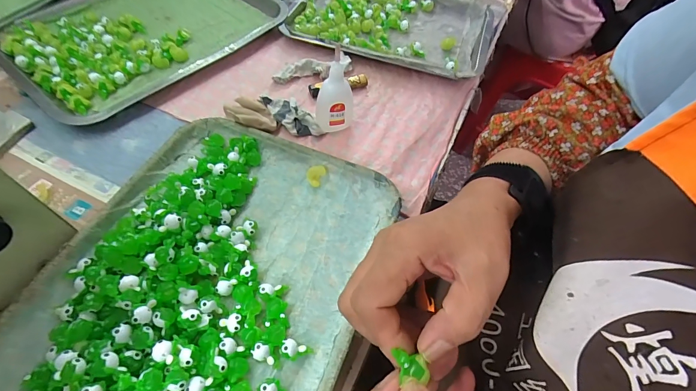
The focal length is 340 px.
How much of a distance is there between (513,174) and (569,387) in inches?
5.78

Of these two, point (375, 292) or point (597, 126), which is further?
point (597, 126)

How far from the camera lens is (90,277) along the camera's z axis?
277 mm

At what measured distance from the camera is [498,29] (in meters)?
0.57

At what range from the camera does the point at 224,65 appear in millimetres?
461

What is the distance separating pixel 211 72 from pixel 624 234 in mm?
465

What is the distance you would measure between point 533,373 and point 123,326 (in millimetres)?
298

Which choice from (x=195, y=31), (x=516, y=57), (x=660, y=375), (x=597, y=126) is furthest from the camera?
(x=516, y=57)

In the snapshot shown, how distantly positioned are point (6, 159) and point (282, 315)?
1.166 feet

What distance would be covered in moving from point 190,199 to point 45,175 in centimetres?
17.9

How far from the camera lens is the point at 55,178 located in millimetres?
364

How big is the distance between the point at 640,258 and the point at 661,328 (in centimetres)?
3.8

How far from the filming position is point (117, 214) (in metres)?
0.33

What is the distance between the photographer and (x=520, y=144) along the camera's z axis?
28.6 centimetres

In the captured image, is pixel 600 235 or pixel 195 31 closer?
pixel 600 235

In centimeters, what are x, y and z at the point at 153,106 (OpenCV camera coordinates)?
(-24.2, -11.1, 42.2)

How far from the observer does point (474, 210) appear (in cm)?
22.5

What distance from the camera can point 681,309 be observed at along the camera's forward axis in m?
0.18

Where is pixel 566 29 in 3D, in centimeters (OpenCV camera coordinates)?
(55.8, -42.5, 86.8)

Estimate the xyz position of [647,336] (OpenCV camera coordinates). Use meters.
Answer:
(0.168, 0.079, 0.190)

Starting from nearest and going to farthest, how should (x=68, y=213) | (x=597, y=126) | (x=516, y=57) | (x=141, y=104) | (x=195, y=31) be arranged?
(x=597, y=126)
(x=68, y=213)
(x=141, y=104)
(x=195, y=31)
(x=516, y=57)

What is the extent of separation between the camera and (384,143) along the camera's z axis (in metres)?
0.42

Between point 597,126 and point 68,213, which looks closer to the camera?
point 597,126
